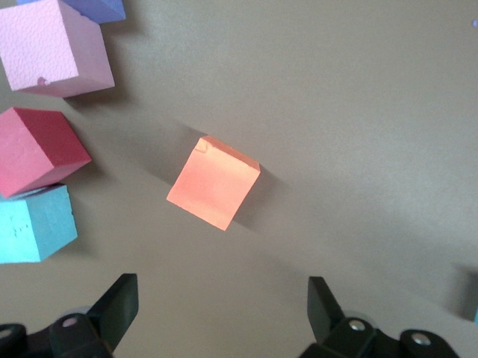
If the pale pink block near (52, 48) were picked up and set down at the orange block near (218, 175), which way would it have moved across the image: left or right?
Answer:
Right.
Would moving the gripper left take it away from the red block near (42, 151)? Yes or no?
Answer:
No.
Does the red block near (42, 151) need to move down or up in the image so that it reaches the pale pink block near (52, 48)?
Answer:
Up.
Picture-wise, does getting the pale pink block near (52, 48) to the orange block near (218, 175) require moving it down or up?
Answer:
Down.
